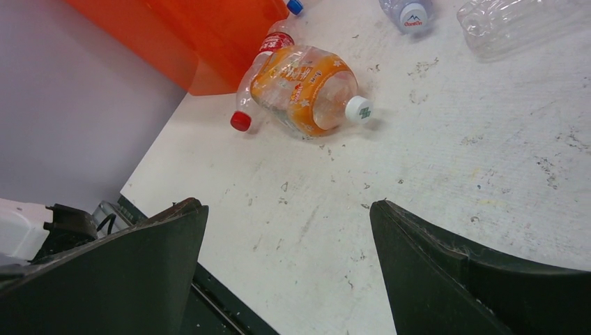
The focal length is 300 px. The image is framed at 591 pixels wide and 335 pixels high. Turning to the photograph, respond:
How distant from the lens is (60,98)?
2.041 ft

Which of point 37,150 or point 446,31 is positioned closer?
point 446,31

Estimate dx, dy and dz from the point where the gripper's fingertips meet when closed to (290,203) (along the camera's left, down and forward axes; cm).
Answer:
(0.0, 2.8, 23.6)

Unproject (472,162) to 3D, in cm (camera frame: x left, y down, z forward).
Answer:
(-16.8, -0.4, 28.2)

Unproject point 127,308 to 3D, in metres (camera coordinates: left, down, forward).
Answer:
(0.044, 0.038, 0.080)

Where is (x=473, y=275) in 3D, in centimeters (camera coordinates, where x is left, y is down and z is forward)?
(-4.0, 2.4, 6.7)

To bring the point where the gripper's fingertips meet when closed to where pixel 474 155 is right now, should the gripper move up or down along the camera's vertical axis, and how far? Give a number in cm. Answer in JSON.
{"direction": "up", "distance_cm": 2.9}

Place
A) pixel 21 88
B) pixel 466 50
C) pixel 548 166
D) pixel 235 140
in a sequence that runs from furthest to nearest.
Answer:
1. pixel 21 88
2. pixel 235 140
3. pixel 466 50
4. pixel 548 166

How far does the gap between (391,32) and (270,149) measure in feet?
0.812

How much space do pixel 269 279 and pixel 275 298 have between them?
24 mm

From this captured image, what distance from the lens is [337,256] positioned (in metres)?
0.312

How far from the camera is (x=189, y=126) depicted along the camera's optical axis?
66.3cm

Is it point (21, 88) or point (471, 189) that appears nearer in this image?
point (471, 189)

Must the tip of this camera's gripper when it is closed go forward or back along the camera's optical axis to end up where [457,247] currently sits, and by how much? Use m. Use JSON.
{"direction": "back", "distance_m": 0.064}

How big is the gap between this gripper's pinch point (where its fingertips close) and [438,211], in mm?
189

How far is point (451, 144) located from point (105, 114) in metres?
0.708

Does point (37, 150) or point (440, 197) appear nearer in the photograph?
point (440, 197)

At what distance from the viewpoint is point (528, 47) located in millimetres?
307

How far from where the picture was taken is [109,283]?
72 mm

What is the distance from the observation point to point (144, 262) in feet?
0.291

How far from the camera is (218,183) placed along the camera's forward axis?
0.496 m

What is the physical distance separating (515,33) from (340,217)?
26.3 centimetres

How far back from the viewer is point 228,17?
543 millimetres

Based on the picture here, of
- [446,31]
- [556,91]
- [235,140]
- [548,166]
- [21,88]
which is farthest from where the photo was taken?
[21,88]

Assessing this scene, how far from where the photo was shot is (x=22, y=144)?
0.594 meters

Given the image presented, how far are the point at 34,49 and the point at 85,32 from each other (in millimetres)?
99

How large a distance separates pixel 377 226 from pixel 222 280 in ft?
0.985
